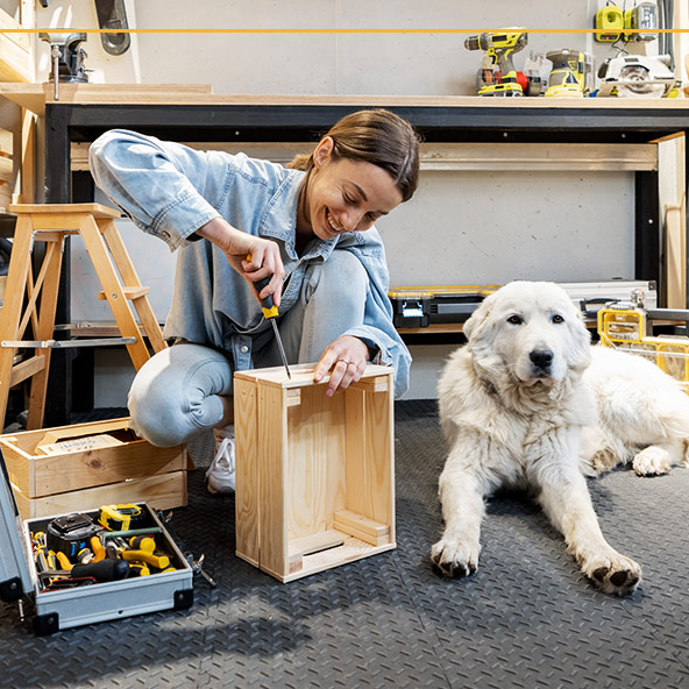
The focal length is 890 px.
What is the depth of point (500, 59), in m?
3.166
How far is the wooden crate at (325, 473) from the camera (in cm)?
161.6
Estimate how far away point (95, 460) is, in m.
1.869
